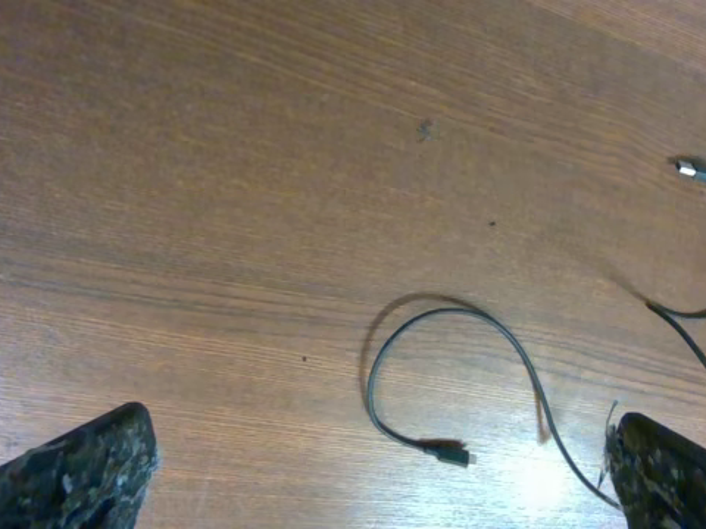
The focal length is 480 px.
Prompt: I'd like the distance from the camera to the spot at <628, 394>. Answer in cm. Round it.
Response: approximately 38 cm

Prompt: I'd like the distance from the camera to the spot at <596, 303>. Answer in cm. Round it.
Response: approximately 37 cm

Prompt: I'd like the distance from the camera to the spot at <96, 357>. Answer in cm. Round it.
Response: approximately 31 cm

Prompt: I'd like the distance from the camera to the spot at <381, 488>. Answer in cm. Round it.
Response: approximately 35 cm

